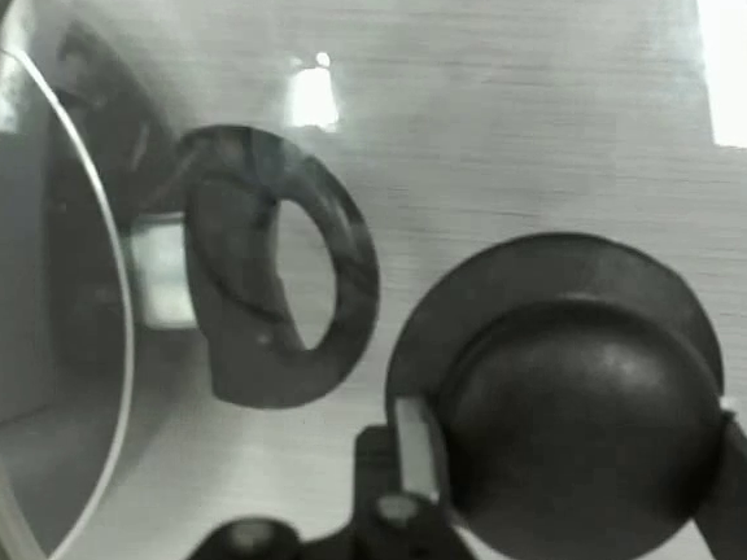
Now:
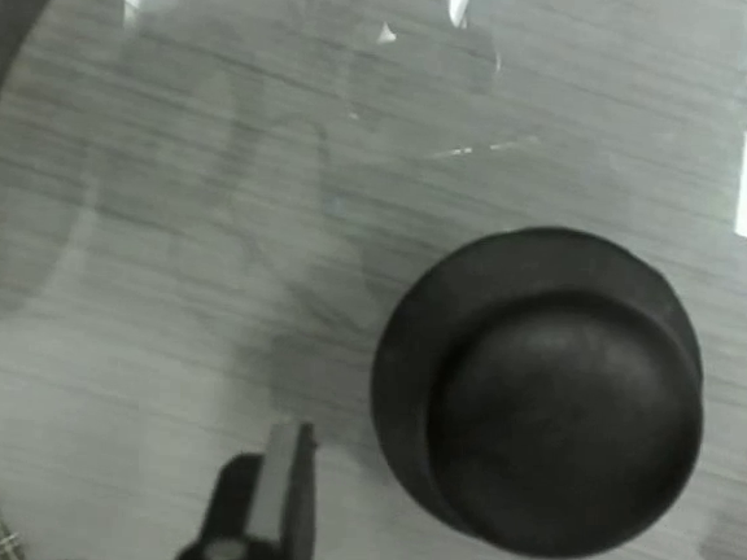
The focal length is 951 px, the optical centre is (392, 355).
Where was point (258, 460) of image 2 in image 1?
on the gripper
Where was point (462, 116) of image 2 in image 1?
[609, 208]
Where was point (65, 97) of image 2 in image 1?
[402, 246]
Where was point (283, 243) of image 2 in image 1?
hidden
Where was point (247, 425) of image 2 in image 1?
hidden
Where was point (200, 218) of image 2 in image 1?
hidden
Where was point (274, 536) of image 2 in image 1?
on the gripper
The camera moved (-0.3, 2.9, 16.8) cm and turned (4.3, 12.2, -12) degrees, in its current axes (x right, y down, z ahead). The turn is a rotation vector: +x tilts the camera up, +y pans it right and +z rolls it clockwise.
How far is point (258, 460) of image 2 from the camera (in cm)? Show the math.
Match in image 1: it moves with the camera, so can't triangulate
Estimated depth ~ 14.8 cm
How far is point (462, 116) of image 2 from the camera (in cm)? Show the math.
Match in image 1: (609, 208)
Lens distortion: small
Without the rotation = (609, 208) rotated by (-4.3, -12.2, 12) degrees = (421, 309)
Parallax in y = 309 - 116 = 193 px
Pixels from centre = 309 - 355 = -46 px
Depth = (focal length * move down - pixels from centre * move ahead) / parallax = (951 * 2.9 - (-46) * 16.8) / 193 = (2757.9 - (-772.8)) / 193 = 3530.7 / 193 = 18.3 cm
